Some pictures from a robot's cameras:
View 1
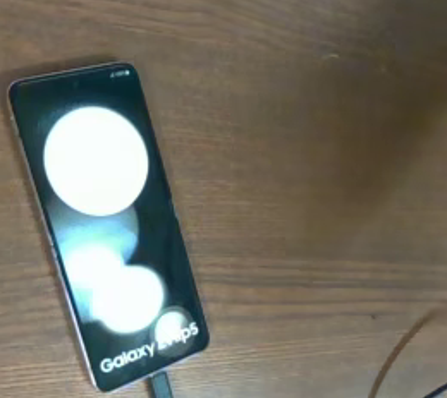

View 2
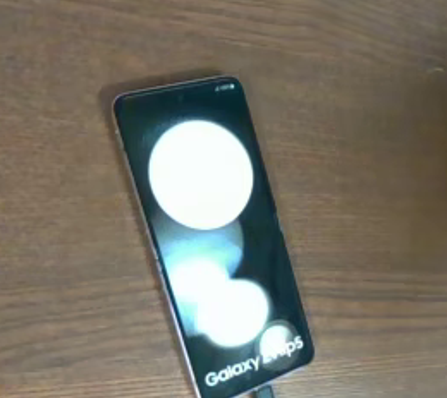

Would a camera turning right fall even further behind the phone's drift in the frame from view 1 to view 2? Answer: No.
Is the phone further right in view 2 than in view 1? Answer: Yes.
